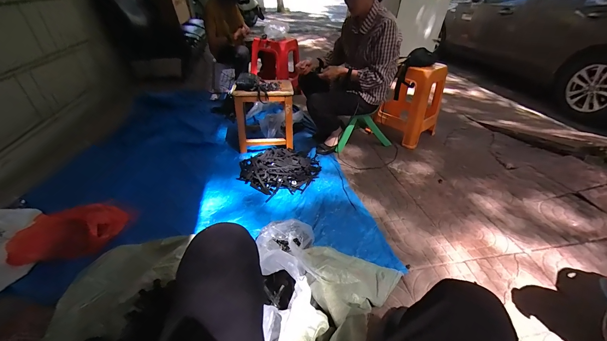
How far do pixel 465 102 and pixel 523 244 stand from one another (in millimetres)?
1605

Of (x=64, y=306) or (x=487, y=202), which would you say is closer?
(x=64, y=306)

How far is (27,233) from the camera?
88.5 centimetres

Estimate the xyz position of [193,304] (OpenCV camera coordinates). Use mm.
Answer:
(-165, 202, 399)

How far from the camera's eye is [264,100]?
4.452 feet

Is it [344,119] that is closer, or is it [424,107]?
[424,107]

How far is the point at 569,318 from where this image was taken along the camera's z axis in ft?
2.61

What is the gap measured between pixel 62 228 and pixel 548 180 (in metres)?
2.08

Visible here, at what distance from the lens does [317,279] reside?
743 millimetres

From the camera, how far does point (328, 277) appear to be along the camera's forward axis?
0.77 meters

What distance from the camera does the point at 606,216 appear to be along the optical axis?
3.488ft

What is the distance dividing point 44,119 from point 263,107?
127.4cm

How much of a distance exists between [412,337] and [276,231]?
0.60 meters

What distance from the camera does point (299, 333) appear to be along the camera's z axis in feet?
1.98

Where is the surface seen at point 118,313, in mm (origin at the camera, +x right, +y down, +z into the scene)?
(-523, 404, 749)

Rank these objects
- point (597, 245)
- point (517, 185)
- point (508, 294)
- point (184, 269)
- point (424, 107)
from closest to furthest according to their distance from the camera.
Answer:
point (184, 269)
point (508, 294)
point (597, 245)
point (517, 185)
point (424, 107)

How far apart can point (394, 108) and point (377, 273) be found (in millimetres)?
1283

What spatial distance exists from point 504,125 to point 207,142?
6.647 ft

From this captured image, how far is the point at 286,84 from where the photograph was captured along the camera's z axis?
147.3 centimetres

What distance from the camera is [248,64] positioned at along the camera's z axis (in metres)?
2.05

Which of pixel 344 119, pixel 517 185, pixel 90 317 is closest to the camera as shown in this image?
pixel 90 317

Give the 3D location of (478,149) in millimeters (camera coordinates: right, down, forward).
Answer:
(1055, -124, 1593)
